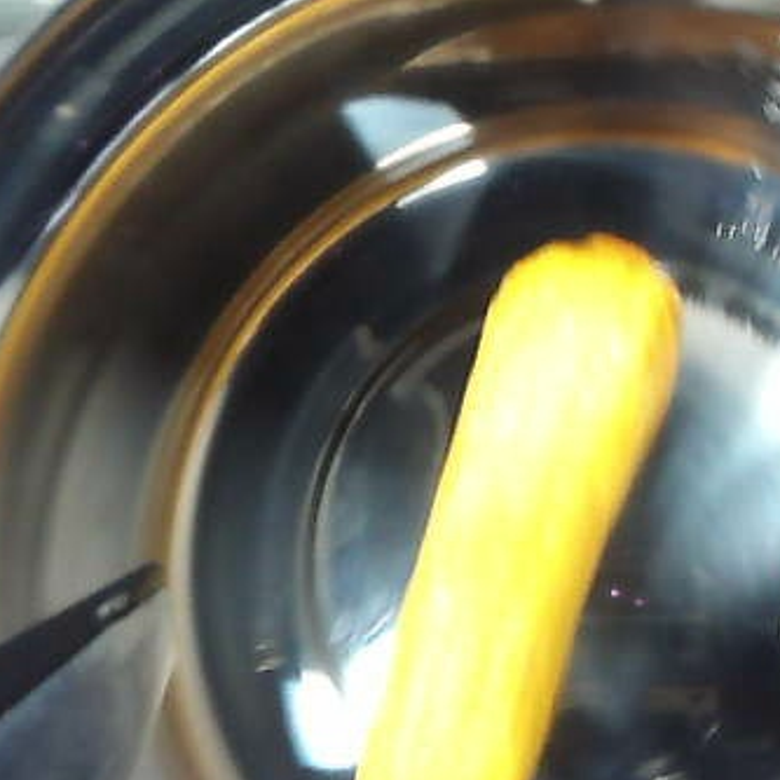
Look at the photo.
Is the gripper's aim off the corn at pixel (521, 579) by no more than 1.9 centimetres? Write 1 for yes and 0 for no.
0
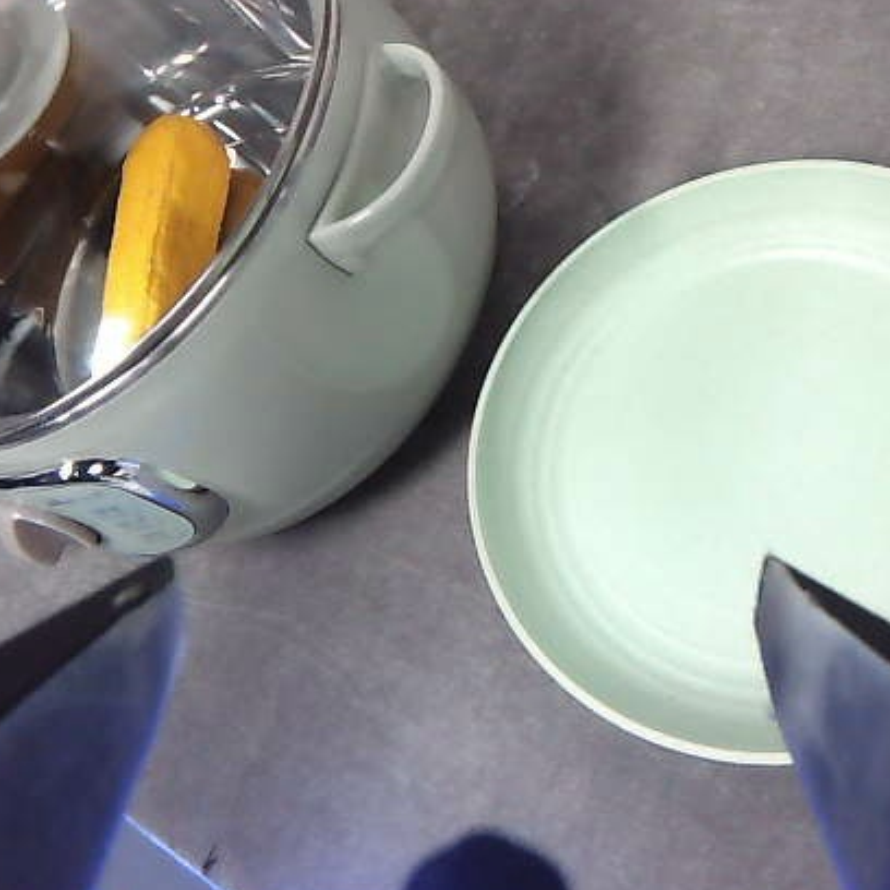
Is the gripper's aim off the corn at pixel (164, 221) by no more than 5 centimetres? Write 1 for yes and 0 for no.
0
